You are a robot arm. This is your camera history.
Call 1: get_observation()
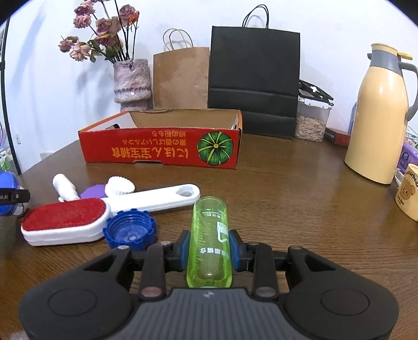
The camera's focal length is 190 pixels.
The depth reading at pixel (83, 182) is 28.7 centimetres.
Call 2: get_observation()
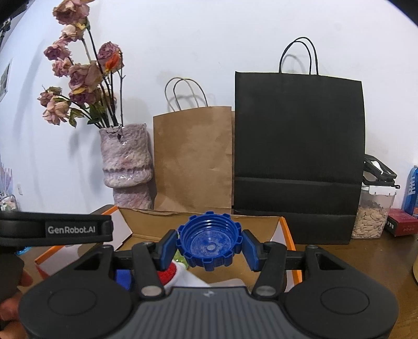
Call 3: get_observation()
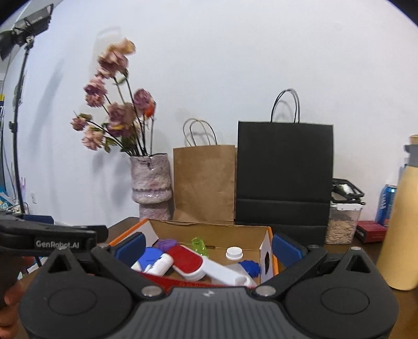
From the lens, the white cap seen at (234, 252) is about 43.8 centimetres away.
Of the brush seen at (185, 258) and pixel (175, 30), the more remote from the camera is pixel (175, 30).
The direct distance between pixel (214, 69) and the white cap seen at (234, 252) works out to 55.1 centimetres.
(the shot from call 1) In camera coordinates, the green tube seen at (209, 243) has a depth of 11.4 centimetres.
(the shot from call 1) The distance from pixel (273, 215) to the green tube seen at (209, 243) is 13.6 centimetres.
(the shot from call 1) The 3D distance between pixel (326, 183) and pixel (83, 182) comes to 42.6 centimetres.
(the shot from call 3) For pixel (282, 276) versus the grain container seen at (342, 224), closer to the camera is pixel (282, 276).
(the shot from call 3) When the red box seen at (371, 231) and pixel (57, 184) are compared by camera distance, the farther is pixel (57, 184).
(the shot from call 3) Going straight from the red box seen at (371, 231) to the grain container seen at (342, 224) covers 11.2 centimetres.
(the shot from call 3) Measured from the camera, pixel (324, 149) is 40.8 centimetres away.
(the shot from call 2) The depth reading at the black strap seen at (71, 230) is 10.0 centimetres.
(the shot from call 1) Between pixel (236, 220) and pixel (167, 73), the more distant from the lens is pixel (167, 73).
